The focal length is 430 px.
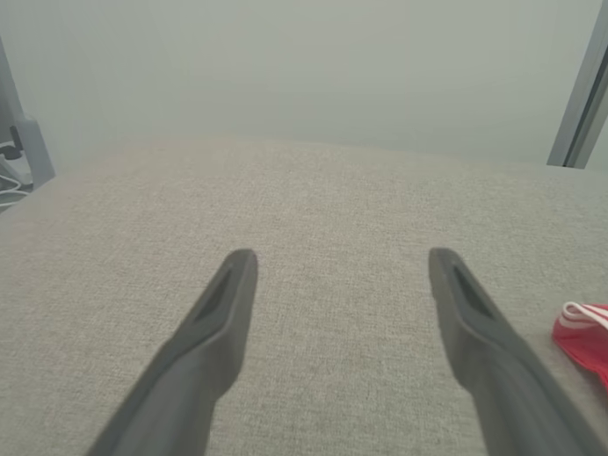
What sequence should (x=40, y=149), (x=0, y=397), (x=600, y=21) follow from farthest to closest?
(x=40, y=149) → (x=600, y=21) → (x=0, y=397)

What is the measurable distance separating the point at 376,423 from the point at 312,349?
0.05m

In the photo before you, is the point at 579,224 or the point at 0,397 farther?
the point at 579,224

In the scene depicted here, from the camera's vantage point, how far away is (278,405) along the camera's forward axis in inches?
7.56

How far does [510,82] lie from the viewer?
2.141 ft

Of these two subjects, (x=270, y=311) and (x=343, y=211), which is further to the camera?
(x=343, y=211)

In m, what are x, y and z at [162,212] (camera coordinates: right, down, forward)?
(-0.103, -0.011, 0.330)

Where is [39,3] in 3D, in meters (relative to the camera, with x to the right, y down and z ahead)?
(-0.447, -0.379, 0.764)

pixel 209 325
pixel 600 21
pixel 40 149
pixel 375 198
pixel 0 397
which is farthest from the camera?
pixel 40 149

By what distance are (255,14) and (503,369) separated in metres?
0.73

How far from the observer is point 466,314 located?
8.0 cm

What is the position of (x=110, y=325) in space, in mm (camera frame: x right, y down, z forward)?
(-101, 52, 235)

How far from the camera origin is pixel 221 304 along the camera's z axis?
8.6cm

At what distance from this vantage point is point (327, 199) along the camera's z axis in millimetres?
343

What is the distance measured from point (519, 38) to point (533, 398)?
70.5 cm

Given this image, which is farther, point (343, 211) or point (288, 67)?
point (288, 67)

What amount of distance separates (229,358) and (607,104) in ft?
2.60

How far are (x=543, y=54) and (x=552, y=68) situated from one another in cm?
2.8

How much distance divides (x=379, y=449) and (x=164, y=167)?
0.32m

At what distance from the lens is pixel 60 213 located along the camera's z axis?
339 millimetres

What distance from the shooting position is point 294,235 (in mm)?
298

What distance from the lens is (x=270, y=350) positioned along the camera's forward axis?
217mm

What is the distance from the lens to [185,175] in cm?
38.6
